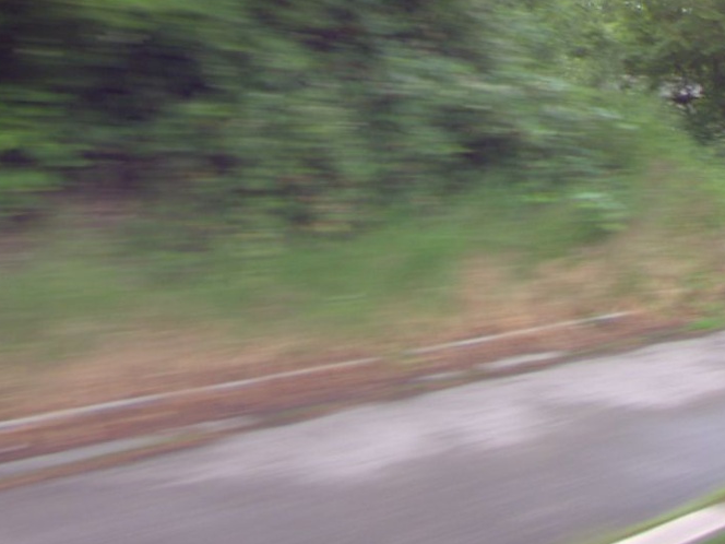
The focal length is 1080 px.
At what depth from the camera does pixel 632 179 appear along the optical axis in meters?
9.24

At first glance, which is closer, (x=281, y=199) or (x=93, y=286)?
(x=93, y=286)

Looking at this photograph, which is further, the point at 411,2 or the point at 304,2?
the point at 411,2

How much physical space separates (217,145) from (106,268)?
1.32 meters

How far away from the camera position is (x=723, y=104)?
27759 millimetres

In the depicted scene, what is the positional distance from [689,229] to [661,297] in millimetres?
1023

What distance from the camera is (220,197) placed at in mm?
7292

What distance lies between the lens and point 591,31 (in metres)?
27.9

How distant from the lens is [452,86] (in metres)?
7.98

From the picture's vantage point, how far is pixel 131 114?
7.13 m

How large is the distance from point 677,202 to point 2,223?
5228mm

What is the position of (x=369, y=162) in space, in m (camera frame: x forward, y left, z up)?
(7.84, -0.05, 0.77)

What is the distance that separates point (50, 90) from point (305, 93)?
171 centimetres

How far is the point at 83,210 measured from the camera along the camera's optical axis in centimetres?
670

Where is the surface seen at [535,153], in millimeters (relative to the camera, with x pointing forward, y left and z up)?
(9566, -1530, 1018)

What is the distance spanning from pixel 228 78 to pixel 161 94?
23.1 inches

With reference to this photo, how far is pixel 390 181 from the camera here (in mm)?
8023

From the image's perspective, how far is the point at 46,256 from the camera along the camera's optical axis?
5964 mm

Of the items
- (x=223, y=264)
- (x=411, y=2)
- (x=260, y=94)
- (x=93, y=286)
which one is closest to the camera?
(x=93, y=286)

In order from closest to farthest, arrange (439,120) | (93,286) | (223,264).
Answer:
(93,286) < (223,264) < (439,120)

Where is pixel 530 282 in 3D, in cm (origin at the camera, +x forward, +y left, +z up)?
(763, -117, -6)

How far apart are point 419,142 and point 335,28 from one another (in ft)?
6.52

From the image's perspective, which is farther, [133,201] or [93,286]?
[133,201]
